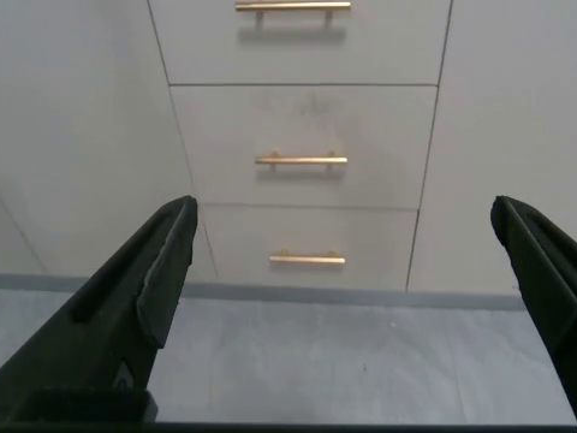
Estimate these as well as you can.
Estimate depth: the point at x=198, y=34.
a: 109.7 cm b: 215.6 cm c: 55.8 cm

c

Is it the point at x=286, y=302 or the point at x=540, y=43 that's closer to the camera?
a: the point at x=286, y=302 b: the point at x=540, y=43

b

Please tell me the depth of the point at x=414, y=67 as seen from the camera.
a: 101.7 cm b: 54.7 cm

b

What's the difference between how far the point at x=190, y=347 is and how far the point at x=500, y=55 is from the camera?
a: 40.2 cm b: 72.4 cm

a

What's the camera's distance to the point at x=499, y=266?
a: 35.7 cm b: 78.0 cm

b

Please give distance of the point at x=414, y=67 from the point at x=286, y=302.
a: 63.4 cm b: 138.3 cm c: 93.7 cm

a

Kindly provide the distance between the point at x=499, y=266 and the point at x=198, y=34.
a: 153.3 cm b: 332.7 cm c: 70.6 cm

c

